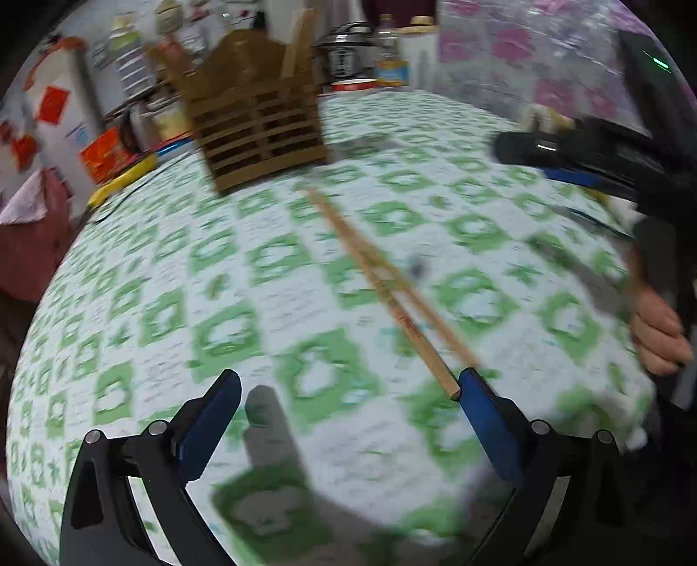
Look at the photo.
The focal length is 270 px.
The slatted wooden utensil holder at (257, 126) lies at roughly 9.0 inches from the camera.
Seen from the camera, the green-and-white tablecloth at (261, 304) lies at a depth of 6.0 inches.
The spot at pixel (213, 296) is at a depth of 6.4 inches.
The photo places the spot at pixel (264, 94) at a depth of 8.2 inches.
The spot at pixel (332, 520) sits 3.0 inches from the camera.
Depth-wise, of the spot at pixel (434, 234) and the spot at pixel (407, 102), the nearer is the spot at pixel (434, 234).
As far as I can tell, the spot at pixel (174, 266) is 7.5 inches from the camera.
